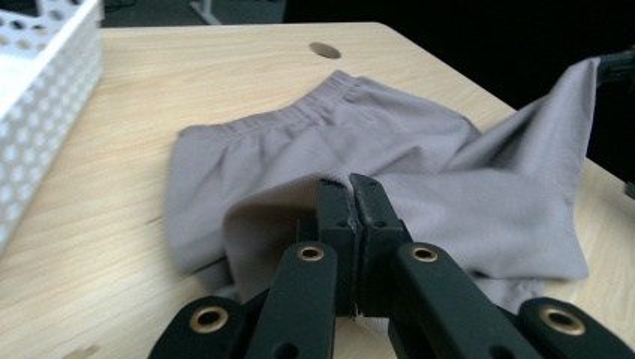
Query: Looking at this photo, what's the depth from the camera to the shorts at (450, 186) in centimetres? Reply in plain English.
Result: The range from the camera to the shorts at (450, 186) is 27.5 centimeters.
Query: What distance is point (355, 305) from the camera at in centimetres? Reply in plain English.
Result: In camera coordinates, point (355, 305) has a depth of 8.4 centimeters.
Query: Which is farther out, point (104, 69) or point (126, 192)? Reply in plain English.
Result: Between point (104, 69) and point (126, 192), the more distant from the lens is point (104, 69).
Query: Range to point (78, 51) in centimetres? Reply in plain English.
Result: Looking through the camera, point (78, 51) is about 22.6 centimeters away.
